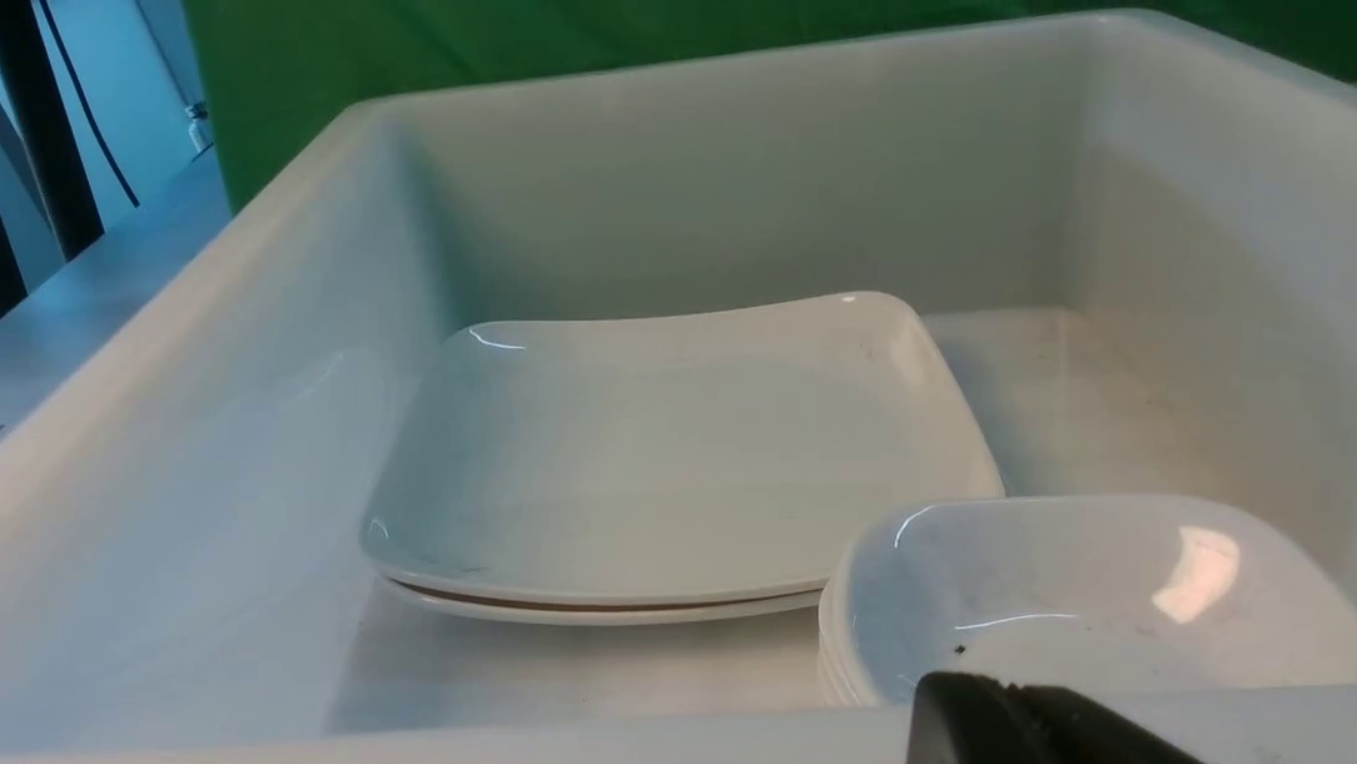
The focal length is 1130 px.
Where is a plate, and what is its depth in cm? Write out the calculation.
Pixel: (647, 461)
Edge pixels: (378, 481), (979, 431)
Span in pixels = √((979 - 378)² + (481 - 431)²) = 603 px
Real span ≈ 24.2 cm
Depth = focal length · real span / span in pixels = 1130 · 24.2 / 603 = 45.3 cm
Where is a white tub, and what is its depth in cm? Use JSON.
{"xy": [69, 693], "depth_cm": 25.3}
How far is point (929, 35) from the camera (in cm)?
54.8
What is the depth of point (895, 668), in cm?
29.6
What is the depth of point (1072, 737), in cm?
10.0
